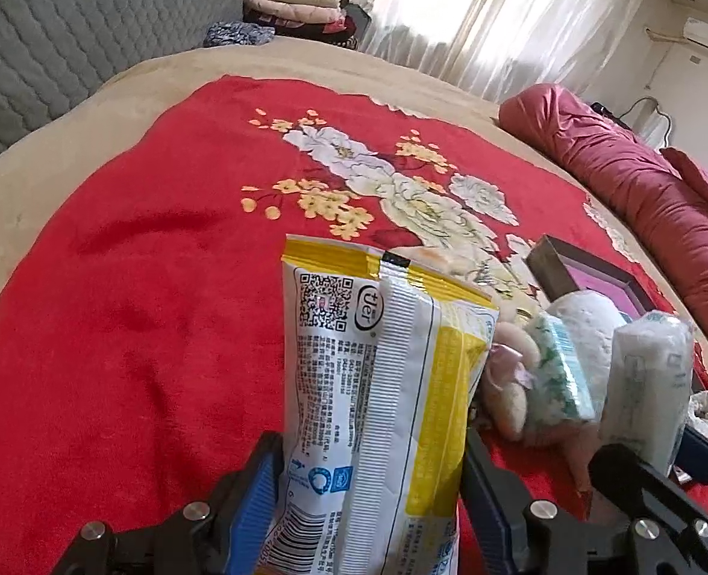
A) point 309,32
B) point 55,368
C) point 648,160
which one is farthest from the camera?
point 309,32

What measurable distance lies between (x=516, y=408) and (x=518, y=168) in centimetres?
63.1

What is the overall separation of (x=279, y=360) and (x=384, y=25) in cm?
282.9

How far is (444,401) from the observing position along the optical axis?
9.9cm

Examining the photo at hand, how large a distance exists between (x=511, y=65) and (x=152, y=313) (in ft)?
10.39

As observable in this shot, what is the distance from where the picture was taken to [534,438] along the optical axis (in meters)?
0.19

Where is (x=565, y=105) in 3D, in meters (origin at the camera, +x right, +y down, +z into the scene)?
(0.694, -0.649, 0.999)

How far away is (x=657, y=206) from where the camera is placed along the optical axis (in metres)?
0.76

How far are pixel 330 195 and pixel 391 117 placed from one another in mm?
364

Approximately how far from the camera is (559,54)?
229.9 centimetres

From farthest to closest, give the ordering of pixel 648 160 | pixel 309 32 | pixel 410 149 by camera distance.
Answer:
1. pixel 309 32
2. pixel 648 160
3. pixel 410 149

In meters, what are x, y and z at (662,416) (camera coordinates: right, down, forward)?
(0.096, 0.036, 0.080)

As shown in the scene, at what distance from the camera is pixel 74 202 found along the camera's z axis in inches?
8.94

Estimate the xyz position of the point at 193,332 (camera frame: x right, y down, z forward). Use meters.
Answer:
(-0.088, 0.022, 0.187)

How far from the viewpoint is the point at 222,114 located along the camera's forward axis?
0.44 meters

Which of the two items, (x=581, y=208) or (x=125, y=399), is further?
(x=581, y=208)

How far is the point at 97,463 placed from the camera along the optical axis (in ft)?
0.39

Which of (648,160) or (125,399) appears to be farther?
(648,160)

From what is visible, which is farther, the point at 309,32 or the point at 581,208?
the point at 309,32

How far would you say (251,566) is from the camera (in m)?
0.07

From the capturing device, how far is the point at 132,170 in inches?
10.89

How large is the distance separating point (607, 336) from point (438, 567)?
0.19 meters

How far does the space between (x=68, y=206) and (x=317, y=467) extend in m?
0.28
